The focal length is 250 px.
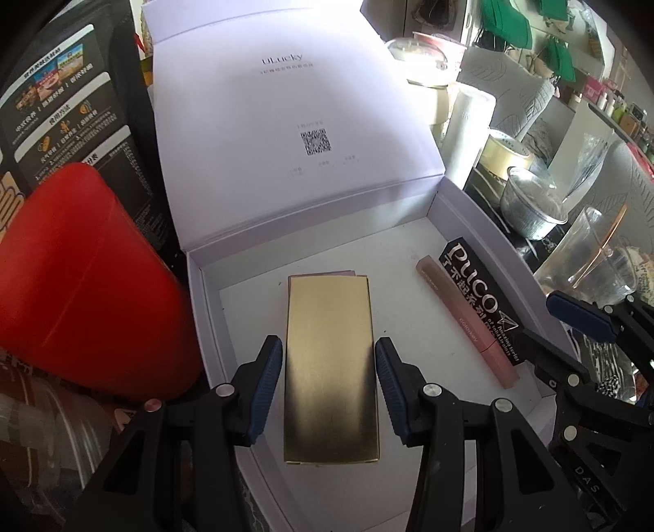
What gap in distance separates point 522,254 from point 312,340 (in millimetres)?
263

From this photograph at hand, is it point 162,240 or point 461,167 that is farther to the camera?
point 461,167

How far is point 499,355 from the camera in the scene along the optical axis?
154 mm

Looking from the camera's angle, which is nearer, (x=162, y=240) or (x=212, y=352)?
(x=212, y=352)

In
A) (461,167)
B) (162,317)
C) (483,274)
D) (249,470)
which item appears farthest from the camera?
(461,167)

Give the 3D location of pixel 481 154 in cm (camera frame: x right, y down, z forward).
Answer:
(24.5, -19.3, 30.4)

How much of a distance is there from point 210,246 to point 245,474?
0.14 meters

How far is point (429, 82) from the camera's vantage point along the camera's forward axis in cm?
18.1

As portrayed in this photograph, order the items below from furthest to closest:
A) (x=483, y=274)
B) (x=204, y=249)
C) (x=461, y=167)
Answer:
(x=461, y=167) → (x=483, y=274) → (x=204, y=249)

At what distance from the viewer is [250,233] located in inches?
6.43

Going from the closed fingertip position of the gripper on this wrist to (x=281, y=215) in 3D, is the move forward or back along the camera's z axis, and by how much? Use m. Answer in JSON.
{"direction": "forward", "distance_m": 0.033}

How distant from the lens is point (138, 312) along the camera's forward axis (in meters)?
0.10

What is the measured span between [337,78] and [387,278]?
17.5cm

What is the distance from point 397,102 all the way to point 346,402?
0.23 metres

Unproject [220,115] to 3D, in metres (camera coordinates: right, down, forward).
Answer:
(-0.077, -0.117, 0.143)

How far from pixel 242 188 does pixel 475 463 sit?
0.853ft

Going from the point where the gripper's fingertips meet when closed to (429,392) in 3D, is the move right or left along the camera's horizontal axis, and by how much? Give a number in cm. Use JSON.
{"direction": "right", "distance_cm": 3.5}

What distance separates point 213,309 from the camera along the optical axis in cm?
16.1

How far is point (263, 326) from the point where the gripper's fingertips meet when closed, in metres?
0.07

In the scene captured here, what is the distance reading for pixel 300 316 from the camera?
4.94 inches

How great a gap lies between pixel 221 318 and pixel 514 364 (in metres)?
0.23

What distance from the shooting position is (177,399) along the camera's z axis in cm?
14.9

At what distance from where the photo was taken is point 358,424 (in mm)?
101

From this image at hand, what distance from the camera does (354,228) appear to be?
0.21 metres

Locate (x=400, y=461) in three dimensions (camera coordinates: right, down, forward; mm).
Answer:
(51, 124, 131)

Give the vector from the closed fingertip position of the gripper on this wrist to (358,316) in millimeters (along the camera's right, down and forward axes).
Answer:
(17, -15, -6)

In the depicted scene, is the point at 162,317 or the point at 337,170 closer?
the point at 162,317
